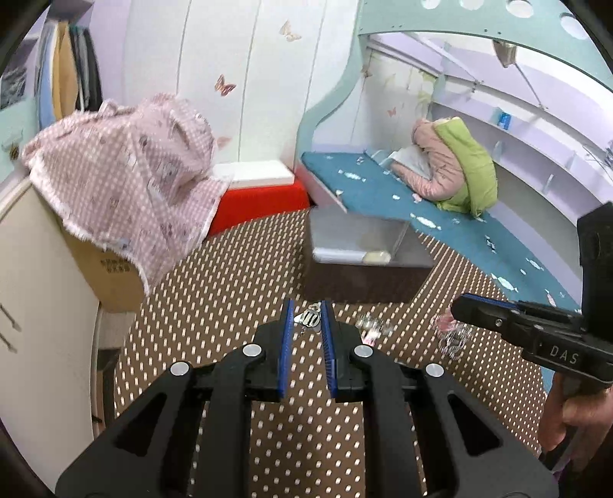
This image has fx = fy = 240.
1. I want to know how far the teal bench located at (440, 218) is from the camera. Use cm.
112.5 centimetres from the camera.
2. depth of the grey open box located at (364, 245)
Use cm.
Roughly 33.3 centimetres from the viewpoint.
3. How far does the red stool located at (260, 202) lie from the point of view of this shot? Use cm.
It's about 125.1 centimetres away.
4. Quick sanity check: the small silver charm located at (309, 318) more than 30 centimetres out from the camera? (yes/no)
No
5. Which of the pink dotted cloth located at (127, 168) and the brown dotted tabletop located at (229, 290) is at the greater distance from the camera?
The pink dotted cloth is further.
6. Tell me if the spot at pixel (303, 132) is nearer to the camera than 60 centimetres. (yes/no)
No
